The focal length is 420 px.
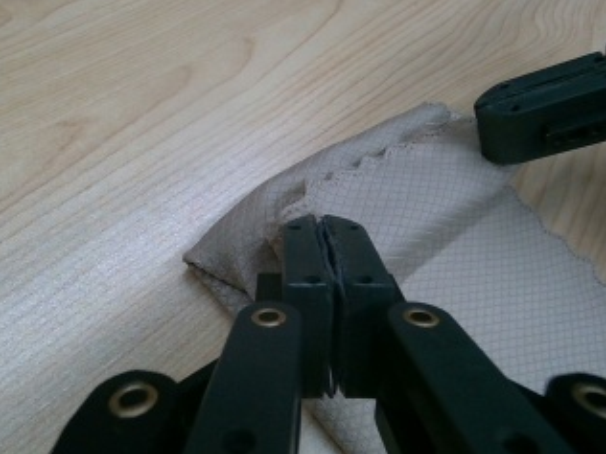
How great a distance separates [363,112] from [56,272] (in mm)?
132

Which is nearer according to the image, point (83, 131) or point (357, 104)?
point (83, 131)

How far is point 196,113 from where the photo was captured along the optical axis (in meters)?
0.15

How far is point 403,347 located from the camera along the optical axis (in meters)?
0.06

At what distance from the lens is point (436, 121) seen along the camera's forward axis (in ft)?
0.51

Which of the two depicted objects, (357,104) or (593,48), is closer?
(357,104)

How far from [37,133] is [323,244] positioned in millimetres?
106

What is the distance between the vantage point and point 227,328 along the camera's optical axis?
4.81 inches

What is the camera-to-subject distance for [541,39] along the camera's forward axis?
24.6 cm

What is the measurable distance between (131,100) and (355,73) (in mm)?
98

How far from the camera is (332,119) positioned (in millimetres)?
172

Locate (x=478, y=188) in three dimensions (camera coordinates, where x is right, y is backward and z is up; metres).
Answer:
(0.059, -0.144, 0.013)

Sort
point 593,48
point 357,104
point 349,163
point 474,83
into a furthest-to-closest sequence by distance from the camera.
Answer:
point 593,48, point 474,83, point 357,104, point 349,163

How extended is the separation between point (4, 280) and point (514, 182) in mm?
195

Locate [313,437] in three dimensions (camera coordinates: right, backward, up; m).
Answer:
(0.002, -0.100, -0.051)

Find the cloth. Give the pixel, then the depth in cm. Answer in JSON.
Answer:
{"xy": [486, 276], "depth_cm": 15.8}

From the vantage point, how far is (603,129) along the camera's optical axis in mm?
134

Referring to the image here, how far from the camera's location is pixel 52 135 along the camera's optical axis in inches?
5.26
